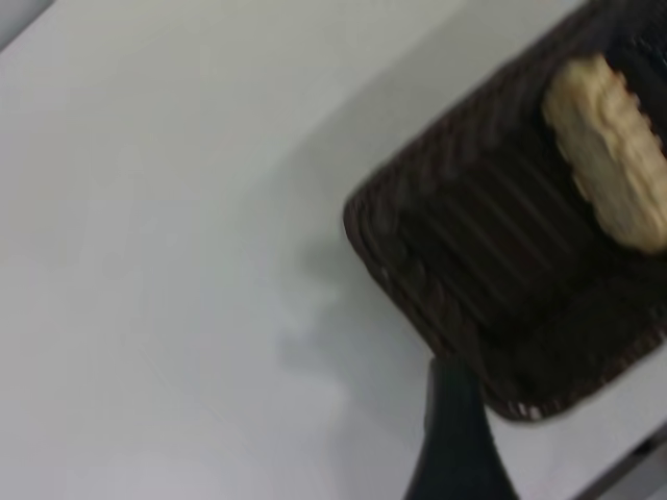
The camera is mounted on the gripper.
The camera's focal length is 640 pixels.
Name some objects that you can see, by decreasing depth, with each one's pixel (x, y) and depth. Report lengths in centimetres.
dark brown woven basket: [478, 230]; 48.9 cm
beige scalloped sponge: [617, 161]; 42.3 cm

